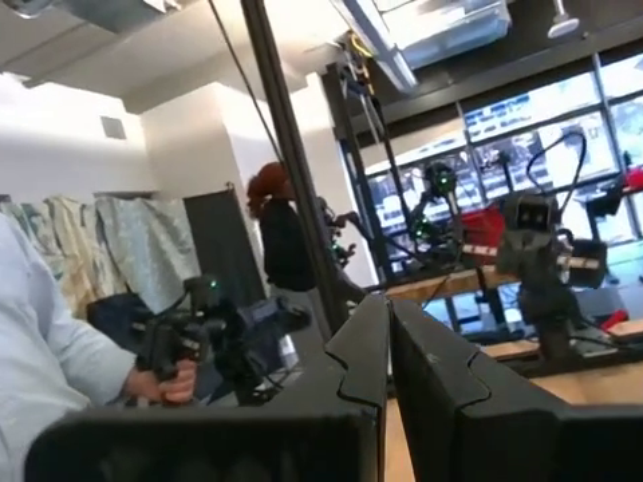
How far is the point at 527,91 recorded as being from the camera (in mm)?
4176

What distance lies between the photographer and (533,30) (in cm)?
400.8

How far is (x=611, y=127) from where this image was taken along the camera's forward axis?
3.914 meters

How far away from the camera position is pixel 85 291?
8.861 feet

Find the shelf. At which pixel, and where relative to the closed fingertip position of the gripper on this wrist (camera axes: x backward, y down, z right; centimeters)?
(445, 285), offset (-173.7, 17.4, 51.6)

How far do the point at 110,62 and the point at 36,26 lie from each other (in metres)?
0.611

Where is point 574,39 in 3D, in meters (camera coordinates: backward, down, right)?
(-3.895, -1.896, 2.375)

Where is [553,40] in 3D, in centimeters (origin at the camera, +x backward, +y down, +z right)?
(-396.0, -190.6, 221.2)

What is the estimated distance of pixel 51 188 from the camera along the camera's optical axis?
11.659ft

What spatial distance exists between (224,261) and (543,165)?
10.423ft

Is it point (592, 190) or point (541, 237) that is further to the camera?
point (592, 190)

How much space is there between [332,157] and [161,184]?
66.16 inches

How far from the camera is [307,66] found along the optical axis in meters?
4.308

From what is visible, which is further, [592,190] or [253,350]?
[592,190]

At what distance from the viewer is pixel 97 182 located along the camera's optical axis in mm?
3889

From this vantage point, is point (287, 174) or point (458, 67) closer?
point (287, 174)

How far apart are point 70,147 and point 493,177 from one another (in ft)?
12.782

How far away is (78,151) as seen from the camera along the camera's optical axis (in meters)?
3.850
